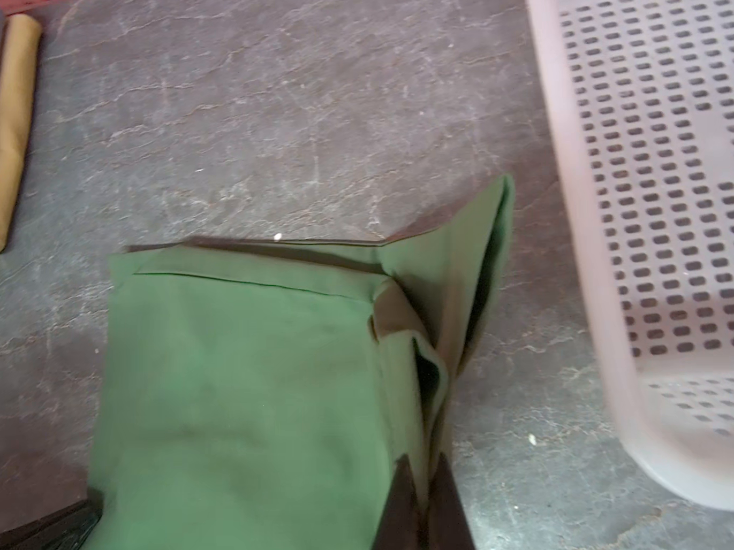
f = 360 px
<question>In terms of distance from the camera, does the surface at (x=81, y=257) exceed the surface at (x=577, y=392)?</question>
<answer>Yes.</answer>
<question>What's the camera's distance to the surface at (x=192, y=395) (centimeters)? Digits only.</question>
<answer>28.3</answer>
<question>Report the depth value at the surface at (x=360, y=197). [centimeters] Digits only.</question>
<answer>29.0</answer>
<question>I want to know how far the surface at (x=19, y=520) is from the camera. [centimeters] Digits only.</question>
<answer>31.4</answer>
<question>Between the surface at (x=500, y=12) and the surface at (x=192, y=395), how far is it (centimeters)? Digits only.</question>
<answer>37.2</answer>
